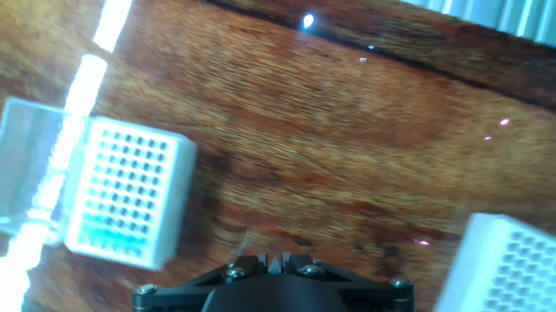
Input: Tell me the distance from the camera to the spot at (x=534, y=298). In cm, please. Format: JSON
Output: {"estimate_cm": 33.4}
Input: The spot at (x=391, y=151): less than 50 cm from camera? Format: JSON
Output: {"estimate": true}
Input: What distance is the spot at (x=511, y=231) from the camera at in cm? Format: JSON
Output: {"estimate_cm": 33.8}
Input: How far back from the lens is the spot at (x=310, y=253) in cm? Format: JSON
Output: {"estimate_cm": 39.4}
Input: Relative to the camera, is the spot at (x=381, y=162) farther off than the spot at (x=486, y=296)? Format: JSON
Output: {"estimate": true}
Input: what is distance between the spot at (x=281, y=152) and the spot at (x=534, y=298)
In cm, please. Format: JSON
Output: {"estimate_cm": 25.8}
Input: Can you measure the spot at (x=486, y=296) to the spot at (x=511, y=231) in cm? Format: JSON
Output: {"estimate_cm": 6.0}
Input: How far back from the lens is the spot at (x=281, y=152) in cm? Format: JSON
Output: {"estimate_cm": 40.3}
